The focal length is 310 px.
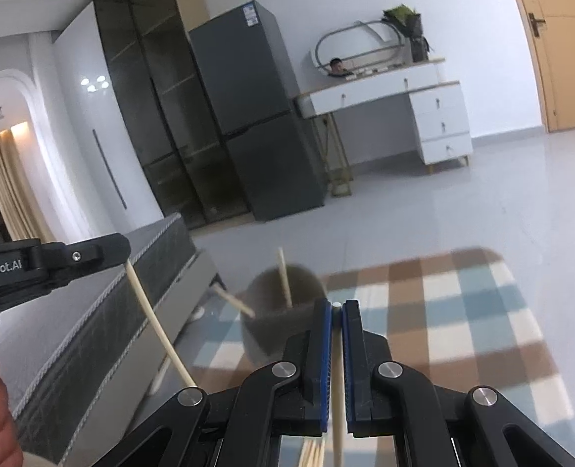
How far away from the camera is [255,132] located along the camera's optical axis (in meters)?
1.796

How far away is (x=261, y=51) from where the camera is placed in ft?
5.090

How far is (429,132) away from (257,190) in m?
1.151

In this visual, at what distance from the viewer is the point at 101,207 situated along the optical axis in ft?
8.179

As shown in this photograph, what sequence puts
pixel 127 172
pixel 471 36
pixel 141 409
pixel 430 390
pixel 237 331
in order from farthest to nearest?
pixel 127 172 → pixel 471 36 → pixel 141 409 → pixel 237 331 → pixel 430 390

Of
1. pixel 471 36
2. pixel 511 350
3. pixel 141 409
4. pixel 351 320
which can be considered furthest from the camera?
pixel 471 36

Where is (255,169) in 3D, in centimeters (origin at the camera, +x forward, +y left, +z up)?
(191.3, 20.9, 40.4)

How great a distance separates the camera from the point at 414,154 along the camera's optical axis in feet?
7.012

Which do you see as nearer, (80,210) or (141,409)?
(141,409)

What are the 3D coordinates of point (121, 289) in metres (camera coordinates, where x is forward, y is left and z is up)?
(0.881, 0.548, -0.180)

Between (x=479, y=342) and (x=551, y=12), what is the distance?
275.9 cm

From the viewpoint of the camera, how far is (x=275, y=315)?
336 mm

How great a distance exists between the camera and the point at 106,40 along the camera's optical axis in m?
1.754

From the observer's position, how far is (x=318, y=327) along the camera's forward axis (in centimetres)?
9.8

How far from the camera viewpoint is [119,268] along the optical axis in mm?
949

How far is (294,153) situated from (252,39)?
0.758 metres

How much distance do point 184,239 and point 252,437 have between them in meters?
1.283

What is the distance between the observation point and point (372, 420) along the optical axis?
6.4 centimetres

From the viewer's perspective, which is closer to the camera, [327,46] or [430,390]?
[430,390]

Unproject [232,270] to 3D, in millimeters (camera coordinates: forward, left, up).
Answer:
(1613, 295, -198)

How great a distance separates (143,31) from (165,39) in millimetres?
232

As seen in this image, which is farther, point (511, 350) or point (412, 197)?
point (412, 197)

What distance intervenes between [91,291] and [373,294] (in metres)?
0.895
